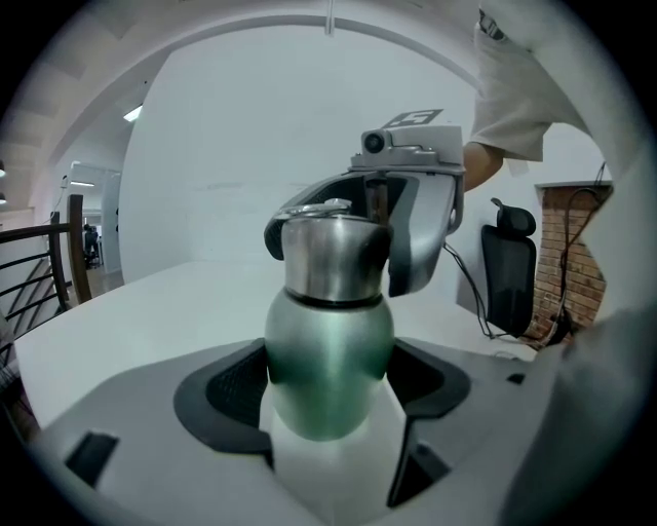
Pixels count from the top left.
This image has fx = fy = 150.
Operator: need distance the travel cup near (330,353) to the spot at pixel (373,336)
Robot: Estimated: 2.4 centimeters.
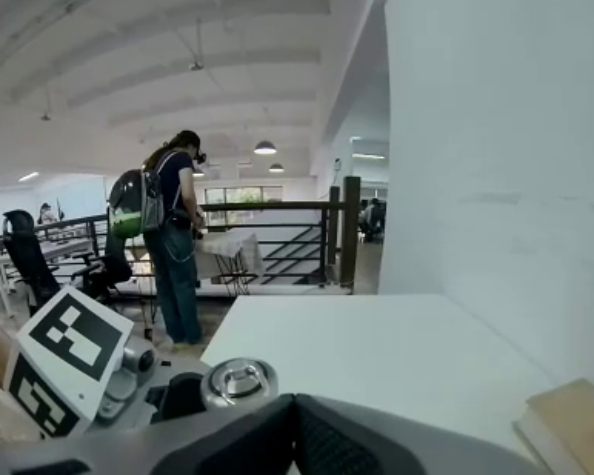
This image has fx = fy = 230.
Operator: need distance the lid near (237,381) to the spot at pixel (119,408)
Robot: Estimated: 8.3 centimeters.
